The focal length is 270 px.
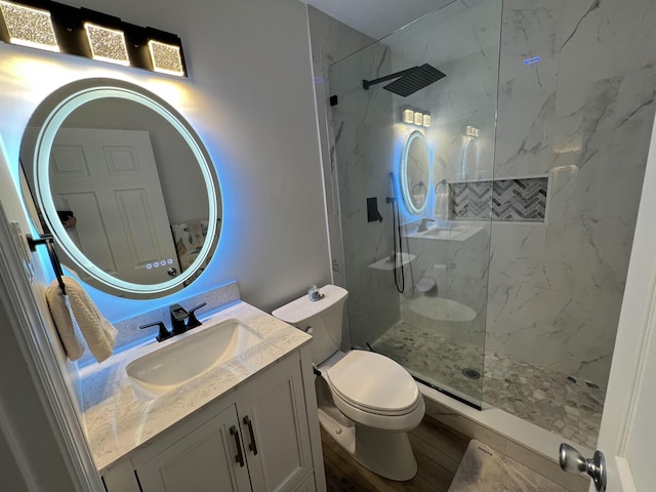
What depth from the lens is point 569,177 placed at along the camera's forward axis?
172cm

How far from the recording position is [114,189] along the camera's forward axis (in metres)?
1.08

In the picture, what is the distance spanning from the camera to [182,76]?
1177 mm

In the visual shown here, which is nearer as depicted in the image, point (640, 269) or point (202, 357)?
point (640, 269)

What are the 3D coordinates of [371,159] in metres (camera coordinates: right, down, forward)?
(0.34, -0.67, 2.13)

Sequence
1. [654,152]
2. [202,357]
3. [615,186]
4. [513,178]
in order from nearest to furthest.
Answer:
1. [654,152]
2. [202,357]
3. [615,186]
4. [513,178]

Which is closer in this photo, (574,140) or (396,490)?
(396,490)

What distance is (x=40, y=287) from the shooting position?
0.64 metres

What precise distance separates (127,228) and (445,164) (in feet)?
6.93

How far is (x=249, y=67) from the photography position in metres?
1.40

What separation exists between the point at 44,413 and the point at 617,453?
909mm

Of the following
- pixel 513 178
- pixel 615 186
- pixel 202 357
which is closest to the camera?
pixel 202 357

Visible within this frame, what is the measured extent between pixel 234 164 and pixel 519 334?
7.62 ft

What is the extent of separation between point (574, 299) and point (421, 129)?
1.61 meters

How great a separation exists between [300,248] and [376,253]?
789 mm

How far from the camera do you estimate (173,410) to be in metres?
0.80

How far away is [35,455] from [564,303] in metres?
2.51

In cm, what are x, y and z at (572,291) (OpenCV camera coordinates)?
(163, 30, 183)

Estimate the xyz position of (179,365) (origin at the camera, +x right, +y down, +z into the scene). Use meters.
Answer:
(-0.61, 0.49, 1.13)

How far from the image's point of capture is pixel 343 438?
1638mm

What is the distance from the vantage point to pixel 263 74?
1.46 m

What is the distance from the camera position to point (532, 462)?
1.40 m

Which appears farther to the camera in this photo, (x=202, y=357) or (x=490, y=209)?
(x=490, y=209)
